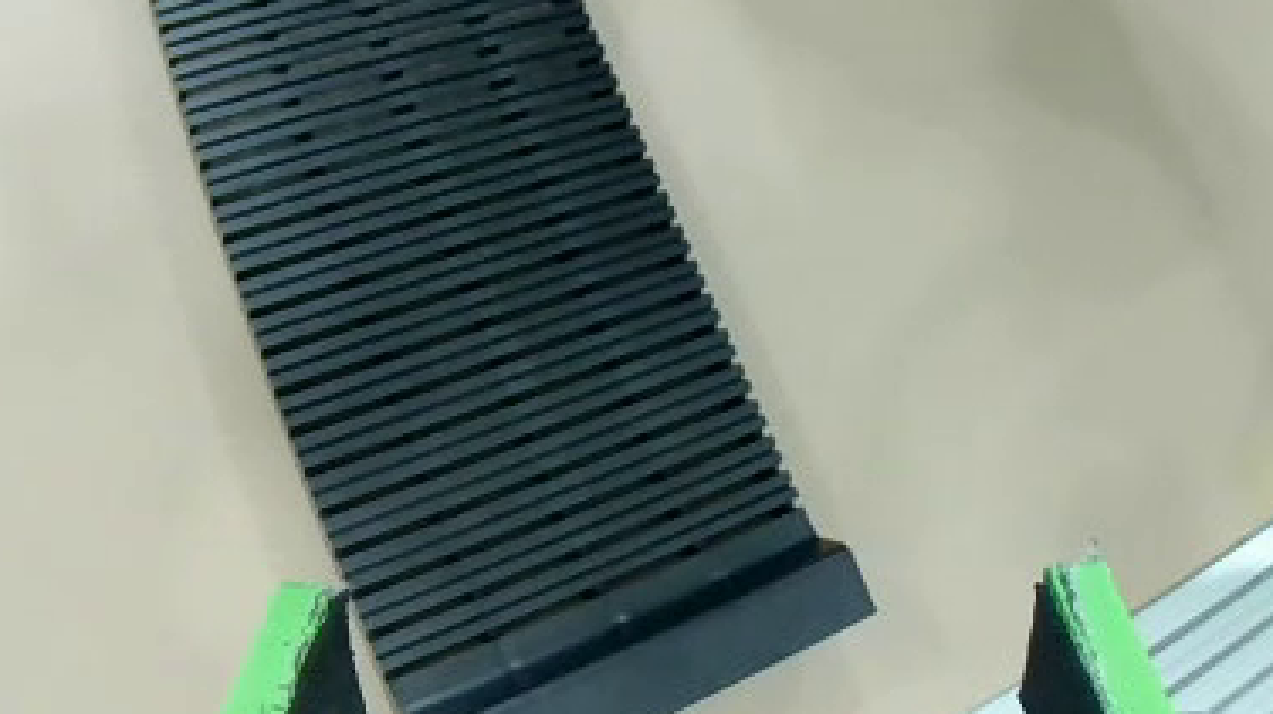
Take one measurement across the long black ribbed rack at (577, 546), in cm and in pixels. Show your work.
True span ≈ 17.4 cm
Opposite edges: (237, 282), (624, 111)
Span in pixels = √((624 − 237)² + (282 − 111)²) = 423 px
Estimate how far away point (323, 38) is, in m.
0.481
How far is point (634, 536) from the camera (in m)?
0.458
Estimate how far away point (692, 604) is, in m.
0.453
